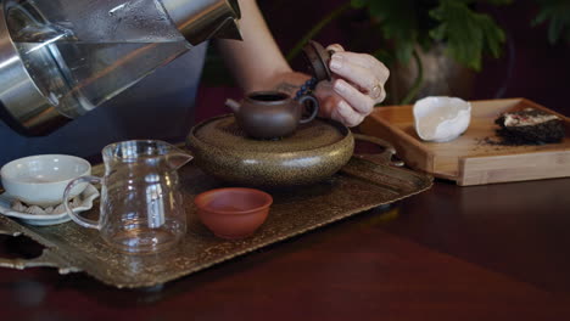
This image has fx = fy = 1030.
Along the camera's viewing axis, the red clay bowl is 105.2cm out.
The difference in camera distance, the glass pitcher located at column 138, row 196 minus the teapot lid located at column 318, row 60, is -18.9cm.
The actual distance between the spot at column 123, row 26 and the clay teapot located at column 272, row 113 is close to 18.6cm.
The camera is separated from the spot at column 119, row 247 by 100.9cm.
